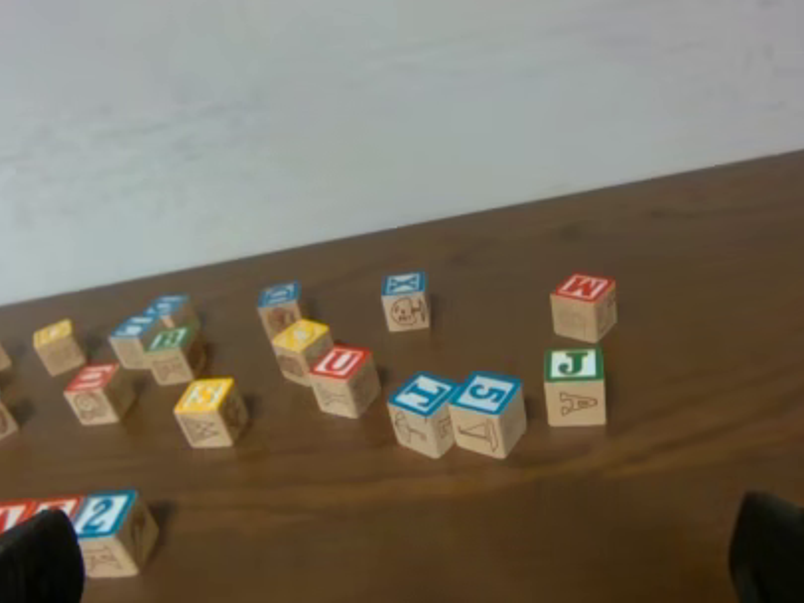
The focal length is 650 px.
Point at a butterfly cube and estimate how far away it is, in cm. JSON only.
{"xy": [100, 391], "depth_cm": 42.7}
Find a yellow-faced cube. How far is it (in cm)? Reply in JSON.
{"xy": [302, 344], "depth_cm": 41.7}
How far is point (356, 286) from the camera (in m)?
0.532
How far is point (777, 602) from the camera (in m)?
0.084
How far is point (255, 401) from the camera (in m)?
0.428
